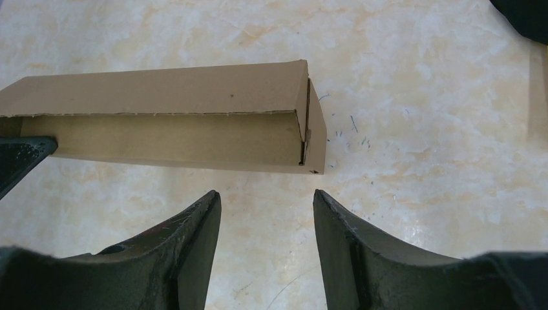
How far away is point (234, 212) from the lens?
1.237 ft

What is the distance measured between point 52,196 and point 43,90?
31.1 centimetres

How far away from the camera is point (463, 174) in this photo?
1.054 feet

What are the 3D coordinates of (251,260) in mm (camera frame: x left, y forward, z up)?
(29, 360, -134)

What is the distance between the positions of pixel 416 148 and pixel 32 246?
593mm

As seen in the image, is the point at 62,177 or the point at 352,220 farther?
the point at 62,177

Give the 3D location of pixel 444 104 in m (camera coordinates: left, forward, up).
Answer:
(-0.209, 0.340, 0.064)

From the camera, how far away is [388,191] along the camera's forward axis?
337 mm

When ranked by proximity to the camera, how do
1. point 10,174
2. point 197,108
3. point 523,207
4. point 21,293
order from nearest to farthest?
point 21,293, point 197,108, point 10,174, point 523,207

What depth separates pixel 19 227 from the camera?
0.458 m

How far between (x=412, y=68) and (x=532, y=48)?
0.132 meters

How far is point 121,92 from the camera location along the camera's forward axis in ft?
0.664

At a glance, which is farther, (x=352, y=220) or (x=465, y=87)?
(x=465, y=87)

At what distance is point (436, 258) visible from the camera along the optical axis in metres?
0.069

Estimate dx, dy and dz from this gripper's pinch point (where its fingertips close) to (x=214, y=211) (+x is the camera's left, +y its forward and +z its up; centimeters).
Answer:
(2.4, -2.0, -0.5)

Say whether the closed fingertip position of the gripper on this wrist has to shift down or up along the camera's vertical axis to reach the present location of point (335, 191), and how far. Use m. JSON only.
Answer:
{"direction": "down", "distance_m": 0.023}

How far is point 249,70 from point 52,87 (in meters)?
0.169

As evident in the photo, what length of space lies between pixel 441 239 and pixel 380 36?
0.877ft

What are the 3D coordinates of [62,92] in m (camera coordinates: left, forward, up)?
(0.167, 0.217, 0.051)

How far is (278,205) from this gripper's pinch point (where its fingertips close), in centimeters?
22.1

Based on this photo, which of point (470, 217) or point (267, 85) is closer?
point (267, 85)

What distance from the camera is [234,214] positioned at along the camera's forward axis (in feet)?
1.237

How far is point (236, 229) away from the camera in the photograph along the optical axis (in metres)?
0.372

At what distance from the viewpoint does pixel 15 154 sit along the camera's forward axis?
217mm

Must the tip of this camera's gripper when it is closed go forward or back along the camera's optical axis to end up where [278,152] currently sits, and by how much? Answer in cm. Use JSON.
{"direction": "forward", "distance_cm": 4.0}

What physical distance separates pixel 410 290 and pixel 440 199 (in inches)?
12.65

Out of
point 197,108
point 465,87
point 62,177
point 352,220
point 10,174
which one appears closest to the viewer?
point 352,220
